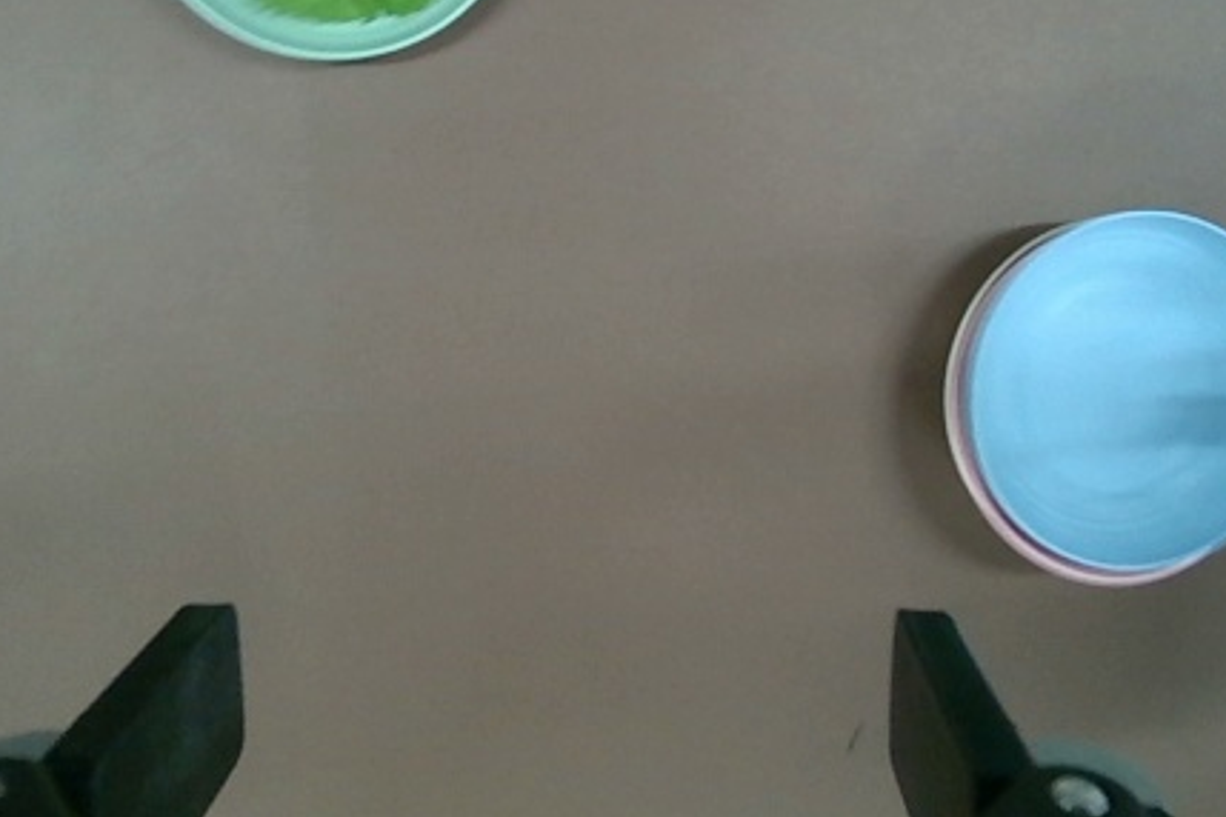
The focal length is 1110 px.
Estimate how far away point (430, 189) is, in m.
0.588
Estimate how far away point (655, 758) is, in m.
0.623
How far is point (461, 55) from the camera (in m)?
0.587
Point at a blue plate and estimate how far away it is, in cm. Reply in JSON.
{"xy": [1135, 387], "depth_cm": 62.8}
